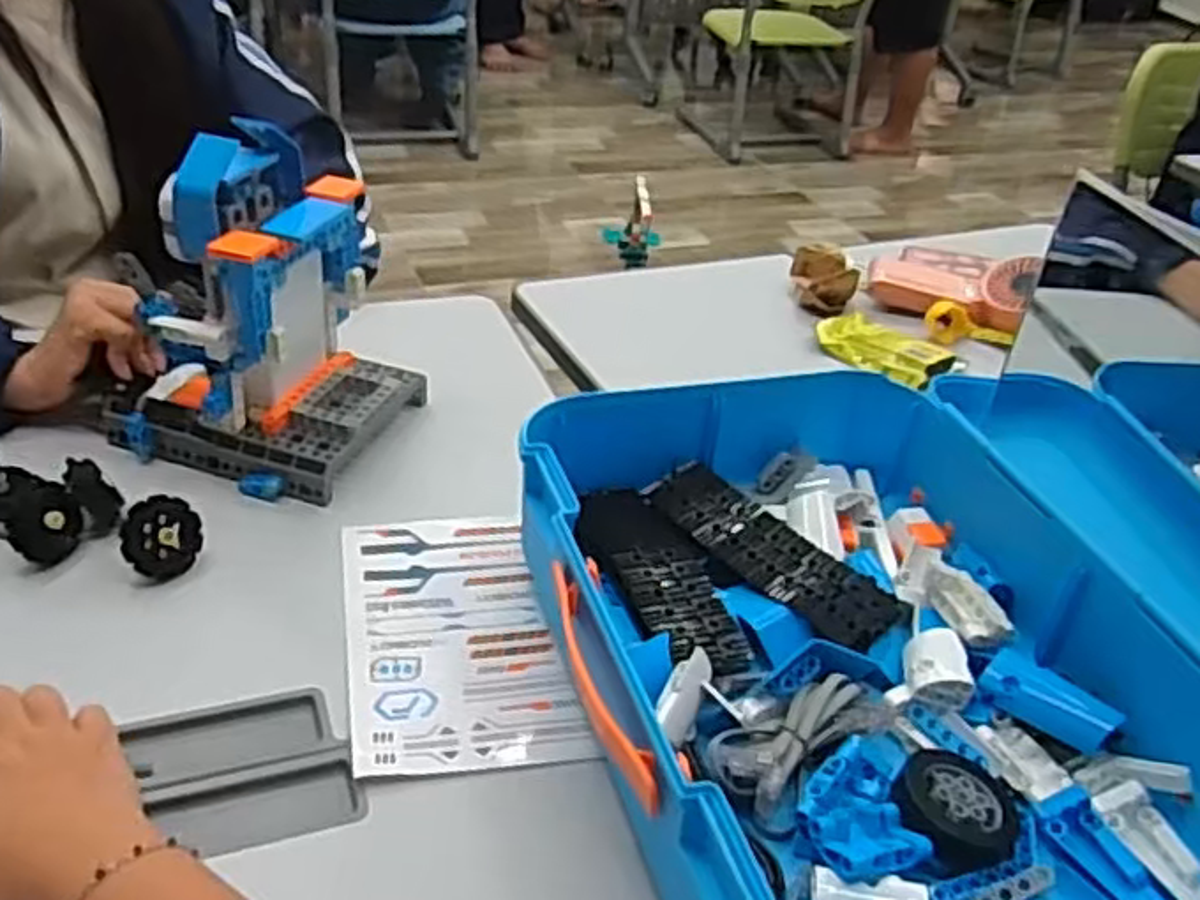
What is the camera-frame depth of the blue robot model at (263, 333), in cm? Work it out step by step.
Edges: (278, 128), (185, 466)
True size across the view ≈ 23.6 cm
Size in pixels = √((278 − 185)² + (466 − 128)²) = 351 px
Focal length ≈ 1090 px
Distance from the camera = focal length × true size / size in pixels = 1090 × 23.6 / 351 = 73.3 cm
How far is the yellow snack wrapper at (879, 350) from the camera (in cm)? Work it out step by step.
Edges: (819, 320), (951, 371)
True size across the view ≈ 12.4 cm
Size in pixels = √((951 − 819)² + (371 − 320)²) = 142 px
Distance from the camera = focal length × true size / size in pixels = 1090 × 12.4 / 142 = 95.2 cm
